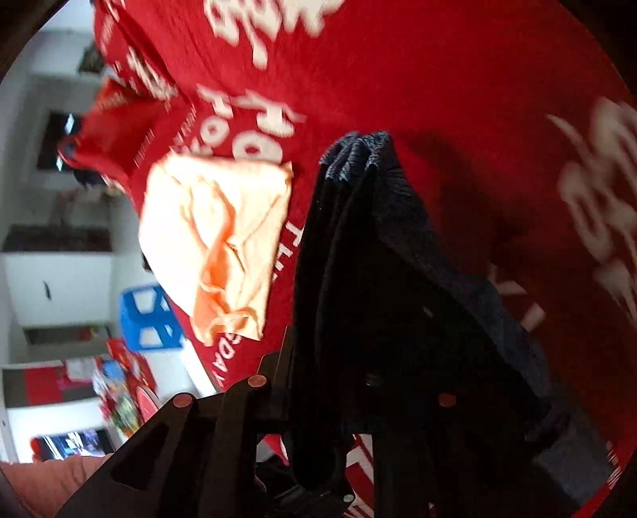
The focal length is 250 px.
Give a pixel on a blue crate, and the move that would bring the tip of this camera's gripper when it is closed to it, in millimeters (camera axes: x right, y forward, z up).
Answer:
[149,319], offset (-819, 896, -213)

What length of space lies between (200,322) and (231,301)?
0.271 feet

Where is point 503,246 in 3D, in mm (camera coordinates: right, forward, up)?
(206, 203, 26)

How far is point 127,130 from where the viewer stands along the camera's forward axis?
712 mm

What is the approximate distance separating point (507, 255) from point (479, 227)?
1.77 inches

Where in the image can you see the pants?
(358, 279)

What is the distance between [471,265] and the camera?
0.756 ft

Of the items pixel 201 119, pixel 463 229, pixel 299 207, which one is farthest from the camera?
pixel 201 119

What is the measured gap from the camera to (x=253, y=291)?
1.257 ft

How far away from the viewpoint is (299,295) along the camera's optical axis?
0.114 metres

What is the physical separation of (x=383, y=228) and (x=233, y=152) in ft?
1.384

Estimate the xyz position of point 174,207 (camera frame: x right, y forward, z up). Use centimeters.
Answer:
(-34.8, 53.6, 15.7)

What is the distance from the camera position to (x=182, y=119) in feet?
1.966

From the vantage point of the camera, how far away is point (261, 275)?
0.377 meters

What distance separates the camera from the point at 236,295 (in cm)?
39.6

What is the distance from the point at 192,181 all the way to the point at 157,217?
0.678ft

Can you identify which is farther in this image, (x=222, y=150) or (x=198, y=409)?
(x=222, y=150)

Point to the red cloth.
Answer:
[438,80]

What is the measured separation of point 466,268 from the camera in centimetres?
23.4

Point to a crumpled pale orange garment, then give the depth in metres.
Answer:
[219, 243], 0.417 metres

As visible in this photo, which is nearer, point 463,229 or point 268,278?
point 463,229
